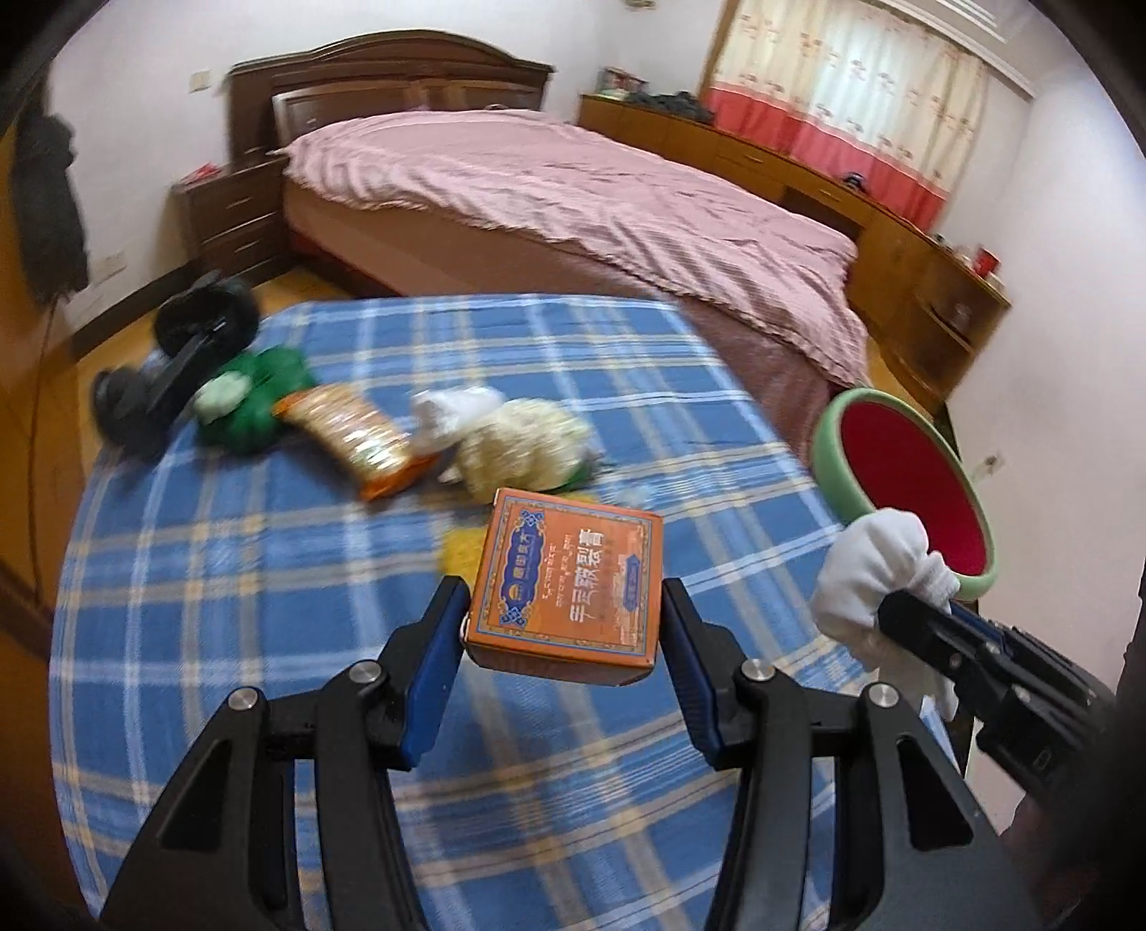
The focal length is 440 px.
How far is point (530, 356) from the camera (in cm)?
34.8
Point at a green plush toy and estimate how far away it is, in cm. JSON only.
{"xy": [233, 405], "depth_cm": 21.3}
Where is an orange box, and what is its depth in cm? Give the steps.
Location: (566, 593)
Opposite edges: (477, 575), (659, 605)
Size in the image = √((659 - 477)² + (605 - 575)²) = 184 px
Real size ≈ 4.6 cm
Depth = focal length × real size / size in the image = 440 × 4.6 / 184 = 11.0 cm
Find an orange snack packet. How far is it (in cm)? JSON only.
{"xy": [336, 415], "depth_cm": 23.5}
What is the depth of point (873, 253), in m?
2.032
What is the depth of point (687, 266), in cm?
75.4
